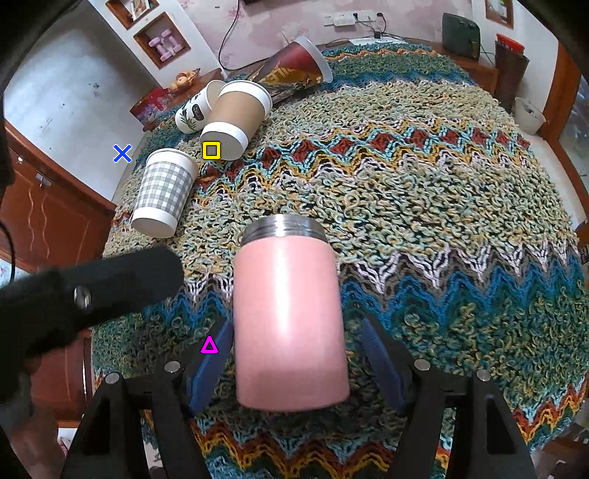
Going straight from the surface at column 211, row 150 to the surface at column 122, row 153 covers 2429 mm.
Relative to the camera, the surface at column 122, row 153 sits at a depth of 1630 mm.
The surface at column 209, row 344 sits 87 mm from the camera.
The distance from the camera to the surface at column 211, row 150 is 218 mm.
